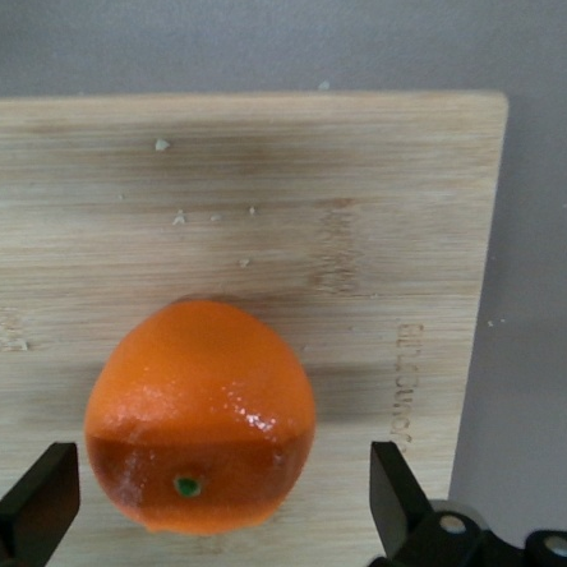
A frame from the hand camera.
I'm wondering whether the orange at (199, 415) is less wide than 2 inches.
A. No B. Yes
A. No
